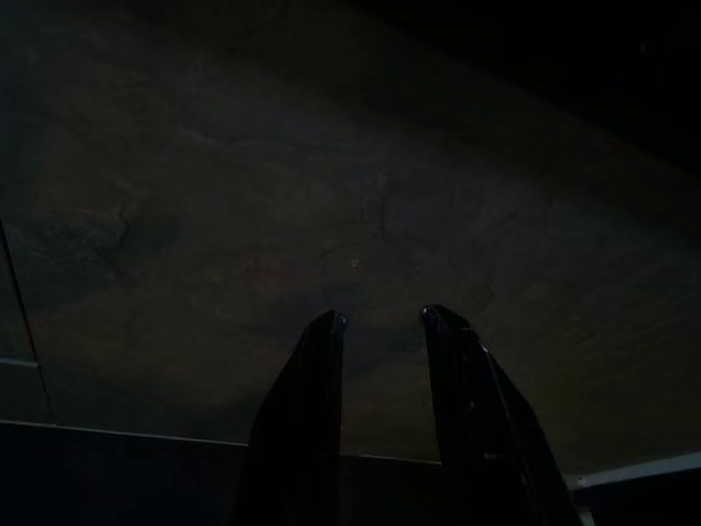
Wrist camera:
Operator: Please report the distance between the lens and point <325, 225>. Report lengths in inches. Roughly is fine. Leave out the unit.
Robot: 9
Operator: Compared with point <449, 269>, is point <112, 360> closer to the camera? Yes or no?
Robot: No
Operator: Which is further off, point <65, 36> or point <496, 99>?
Robot: point <496, 99>
Operator: Give an estimate of the distance between point <449, 269> and point <496, 99>. Report lengths in inches. Roughly is fine. Leave out the unit.
Robot: 4
Operator: Is point <205, 270> less than 20 in away from where the picture was taken? Yes or no?
Robot: Yes
Operator: Distance of point <345, 261> from the lens, in inches? Roughly is fine. Leave out the unit.
Robot: 10
